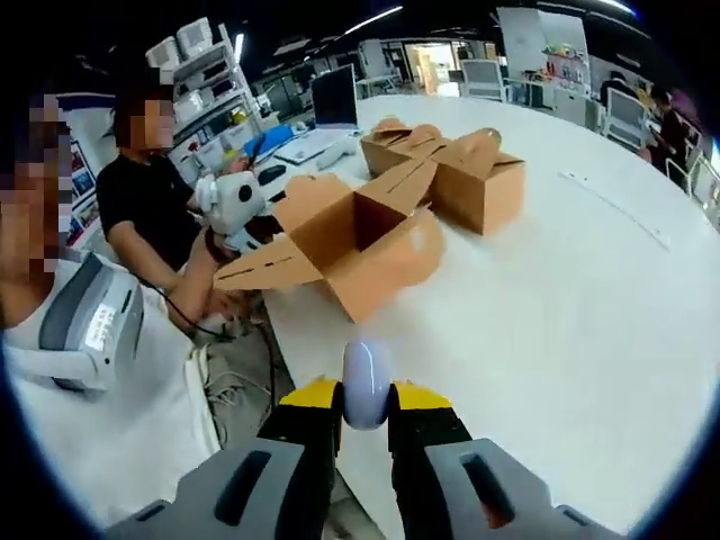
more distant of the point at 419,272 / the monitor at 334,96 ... The monitor at 334,96
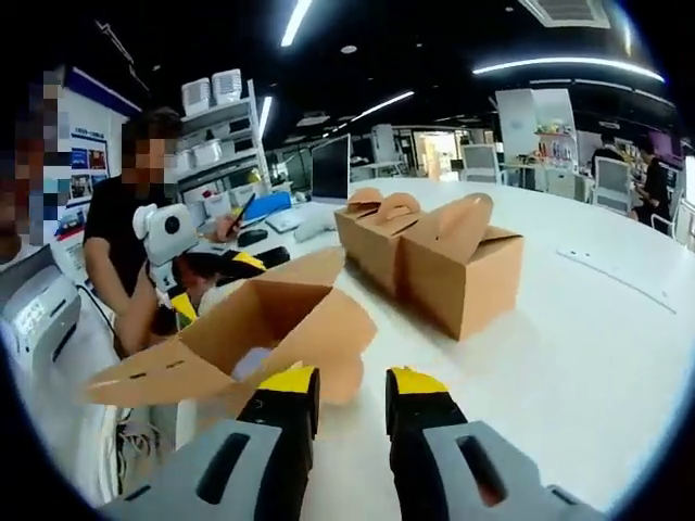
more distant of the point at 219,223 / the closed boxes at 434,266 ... The point at 219,223
